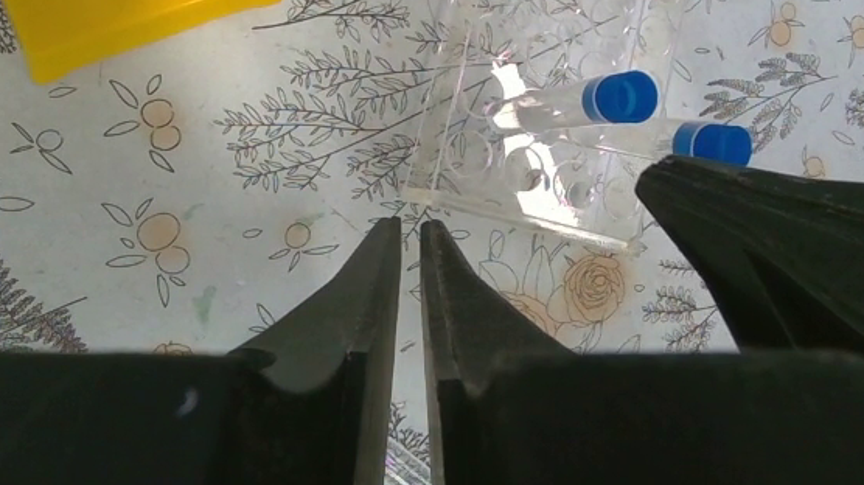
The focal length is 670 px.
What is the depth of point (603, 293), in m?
0.256
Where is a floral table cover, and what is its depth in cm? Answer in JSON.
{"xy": [114, 210], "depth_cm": 20.3}
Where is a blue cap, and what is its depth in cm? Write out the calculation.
Position in the image: (622, 98)
Edges: (583, 96), (658, 96)
Size in the image = 658 - 583 = 75 px
True size ≈ 1.8 cm
Distance from the camera = focal length * true size / size in the image = 670 * 1.8 / 75 = 16.1 cm
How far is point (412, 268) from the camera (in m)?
0.232
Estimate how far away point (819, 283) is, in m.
0.113
